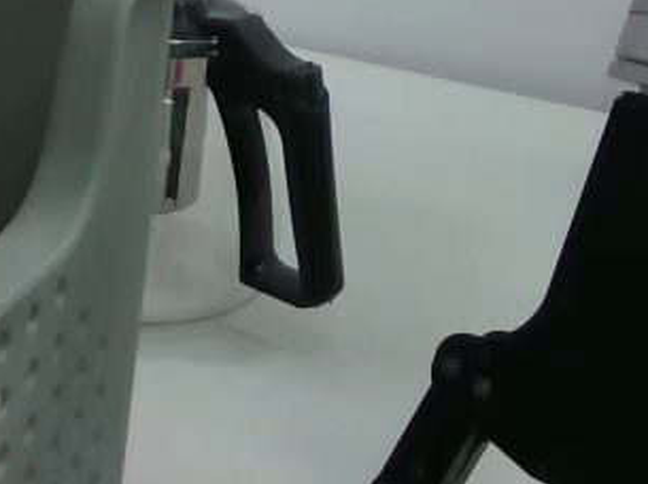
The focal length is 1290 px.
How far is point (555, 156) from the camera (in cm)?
72.6
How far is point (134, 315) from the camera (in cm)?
25.4
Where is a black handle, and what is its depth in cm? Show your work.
Pixel: (258, 79)
Opposite edges: (250, 13), (308, 307)
Size in the image = √((308 - 250)² + (307 - 13)²) = 300 px
True size ≈ 10.8 cm
Depth = focal length × true size / size in the image = 1290 × 10.8 / 300 = 46.4 cm
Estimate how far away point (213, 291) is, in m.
0.52
